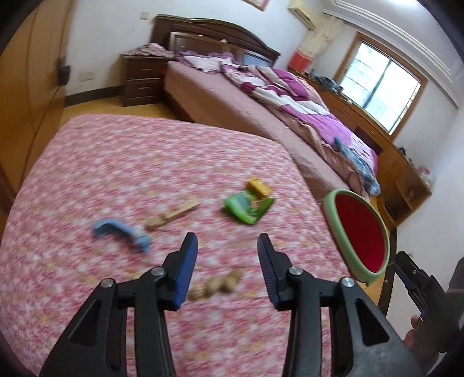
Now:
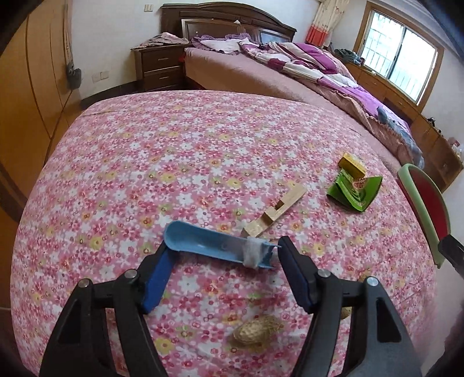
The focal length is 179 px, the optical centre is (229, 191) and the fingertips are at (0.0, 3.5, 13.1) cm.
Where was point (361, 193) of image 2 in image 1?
[258, 210]
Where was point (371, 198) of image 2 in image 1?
[261, 215]
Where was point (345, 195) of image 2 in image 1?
[234, 210]
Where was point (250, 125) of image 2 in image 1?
[181, 152]
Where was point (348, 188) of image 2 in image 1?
[244, 205]
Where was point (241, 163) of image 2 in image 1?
[162, 180]
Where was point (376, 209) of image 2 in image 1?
[272, 224]
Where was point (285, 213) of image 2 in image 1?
[179, 216]
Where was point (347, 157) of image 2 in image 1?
[253, 181]
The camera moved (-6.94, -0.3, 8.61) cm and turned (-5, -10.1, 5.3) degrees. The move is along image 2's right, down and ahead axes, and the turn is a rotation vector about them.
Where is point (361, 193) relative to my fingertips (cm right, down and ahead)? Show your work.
Same point in image 1: (258, 210)
Lens distortion: too large to triangulate
Estimated depth ≈ 17.3 cm
Right of the camera ≈ 15.8 cm
Down from the camera ≈ 0.2 cm
Offset = (right, down, depth) − fingertips = (15.8, 0.2, 17.3) − (0.0, 3.5, 13.1) = (15.8, -3.3, 4.2) cm
Between the fingers? no
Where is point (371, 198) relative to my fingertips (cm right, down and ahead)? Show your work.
Same point in image 1: (261, 215)
Lens distortion: too large to triangulate
Estimated depth ≈ 15.3 cm
Right of the camera ≈ 15.9 cm
Down from the camera ≈ 0.8 cm
Offset = (right, down, depth) − fingertips = (15.9, 0.8, 15.3) − (0.0, 3.5, 13.1) = (15.9, -2.7, 2.2) cm
Between the fingers? no
